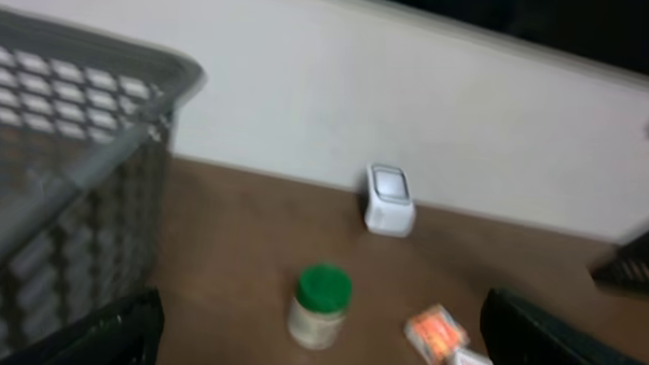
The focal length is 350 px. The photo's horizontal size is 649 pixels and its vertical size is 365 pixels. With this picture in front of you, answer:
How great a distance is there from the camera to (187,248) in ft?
1.661

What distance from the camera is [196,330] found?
16.06 inches

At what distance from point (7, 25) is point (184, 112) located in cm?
32.6

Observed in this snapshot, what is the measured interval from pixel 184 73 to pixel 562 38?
714mm

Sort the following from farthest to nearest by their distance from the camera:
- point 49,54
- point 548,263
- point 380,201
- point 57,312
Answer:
point 548,263, point 380,201, point 49,54, point 57,312

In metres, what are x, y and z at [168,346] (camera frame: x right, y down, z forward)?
(-0.173, 0.182, 0.384)

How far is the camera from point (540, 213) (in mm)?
826

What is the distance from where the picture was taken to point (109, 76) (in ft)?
1.245

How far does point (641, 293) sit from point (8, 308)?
361 millimetres

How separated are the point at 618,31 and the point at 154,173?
0.857m

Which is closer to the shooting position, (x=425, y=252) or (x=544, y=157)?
(x=425, y=252)

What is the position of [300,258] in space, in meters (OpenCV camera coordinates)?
(-0.038, 0.120, 0.551)

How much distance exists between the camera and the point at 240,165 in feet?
2.383

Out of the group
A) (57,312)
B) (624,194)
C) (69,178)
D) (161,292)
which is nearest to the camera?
(69,178)

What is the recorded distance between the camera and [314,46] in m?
0.618

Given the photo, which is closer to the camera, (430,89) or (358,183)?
(430,89)

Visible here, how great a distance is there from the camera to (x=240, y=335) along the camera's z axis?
41.8cm

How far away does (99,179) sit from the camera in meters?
0.194

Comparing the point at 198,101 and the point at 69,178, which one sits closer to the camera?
the point at 69,178

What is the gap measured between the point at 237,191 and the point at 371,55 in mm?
349

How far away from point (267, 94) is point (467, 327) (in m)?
0.517

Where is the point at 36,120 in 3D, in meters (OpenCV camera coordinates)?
(-0.325, -0.070, 0.386)

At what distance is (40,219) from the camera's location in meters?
0.155
